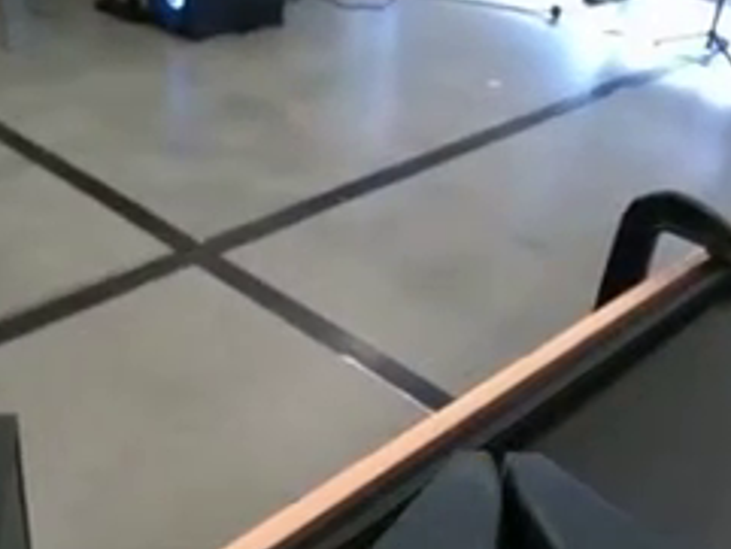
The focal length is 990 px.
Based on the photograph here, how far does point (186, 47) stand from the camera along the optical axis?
397.9cm

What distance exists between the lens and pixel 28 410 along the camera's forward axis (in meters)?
1.946

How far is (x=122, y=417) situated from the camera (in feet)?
6.411

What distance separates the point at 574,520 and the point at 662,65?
4549 mm

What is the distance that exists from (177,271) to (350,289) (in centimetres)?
43.1

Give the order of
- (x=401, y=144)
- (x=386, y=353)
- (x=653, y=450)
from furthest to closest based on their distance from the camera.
(x=401, y=144), (x=386, y=353), (x=653, y=450)

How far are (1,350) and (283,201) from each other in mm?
996

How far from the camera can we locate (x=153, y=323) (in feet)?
7.421

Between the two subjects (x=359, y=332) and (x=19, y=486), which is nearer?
(x=19, y=486)

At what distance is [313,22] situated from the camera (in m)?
4.421

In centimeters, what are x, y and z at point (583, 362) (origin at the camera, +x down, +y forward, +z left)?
(5.6, 61.5, -13.9)

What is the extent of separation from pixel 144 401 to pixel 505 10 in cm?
348.6

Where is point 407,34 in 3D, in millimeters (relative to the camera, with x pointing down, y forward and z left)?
(-1055, 4411, -193)

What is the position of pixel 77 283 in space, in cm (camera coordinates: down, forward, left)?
(2.5, 238.1, 68.8)

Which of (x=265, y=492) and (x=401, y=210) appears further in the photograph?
(x=401, y=210)

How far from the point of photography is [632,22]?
4.736 metres

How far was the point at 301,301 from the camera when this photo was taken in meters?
2.401

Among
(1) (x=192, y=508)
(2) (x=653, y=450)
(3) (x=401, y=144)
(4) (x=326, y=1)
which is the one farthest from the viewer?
(4) (x=326, y=1)

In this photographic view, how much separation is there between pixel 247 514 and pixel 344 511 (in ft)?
4.343

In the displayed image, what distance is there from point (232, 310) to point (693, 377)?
5.850 feet

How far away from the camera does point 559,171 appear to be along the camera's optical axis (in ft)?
10.638

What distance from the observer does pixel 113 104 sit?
11.106 ft

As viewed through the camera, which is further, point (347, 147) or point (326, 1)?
point (326, 1)
